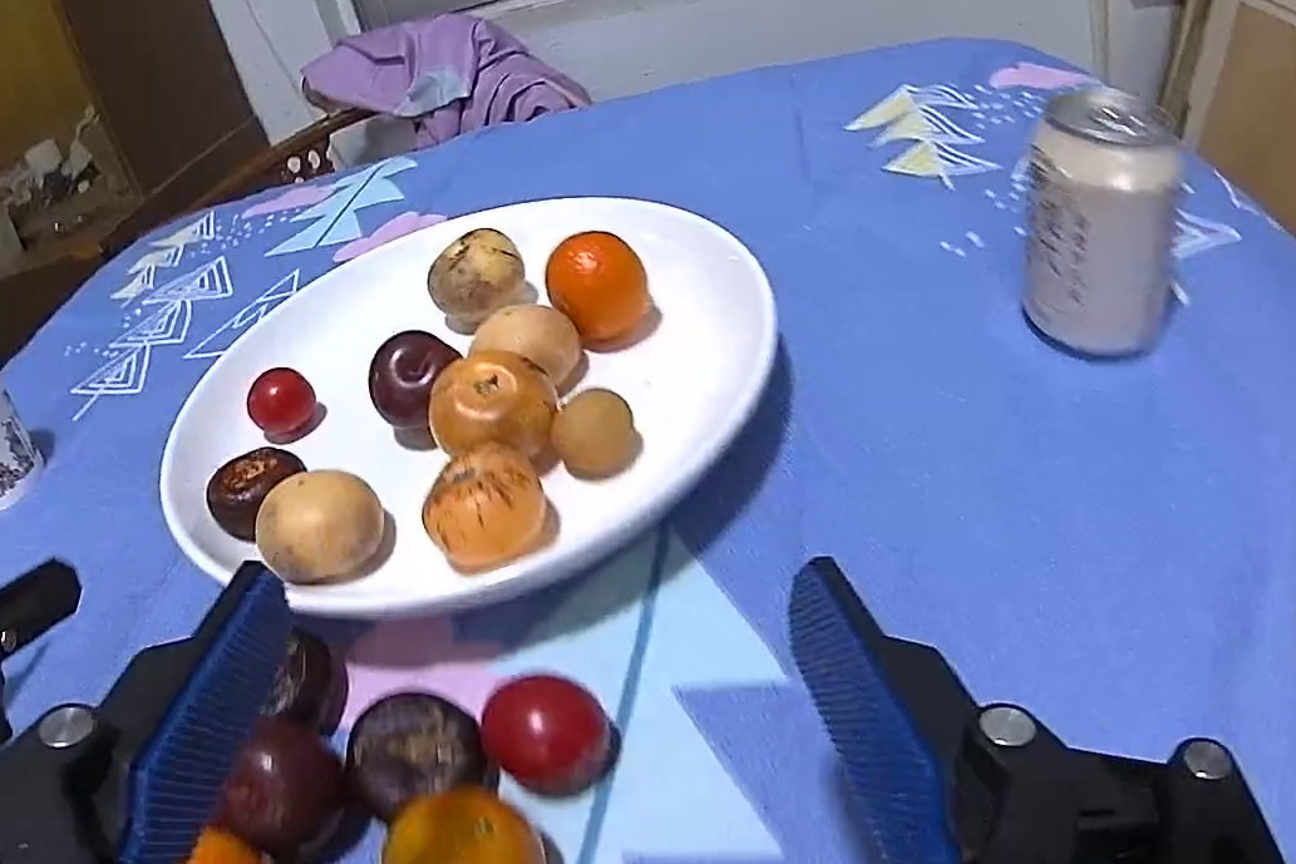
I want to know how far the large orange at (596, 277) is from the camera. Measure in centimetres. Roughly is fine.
Approx. 31 cm.

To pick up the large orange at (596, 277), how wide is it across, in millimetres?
Approx. 45 mm.

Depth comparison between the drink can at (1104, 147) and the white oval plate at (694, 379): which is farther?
The white oval plate.

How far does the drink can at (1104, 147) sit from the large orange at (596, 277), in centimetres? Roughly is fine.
Approx. 20 cm.

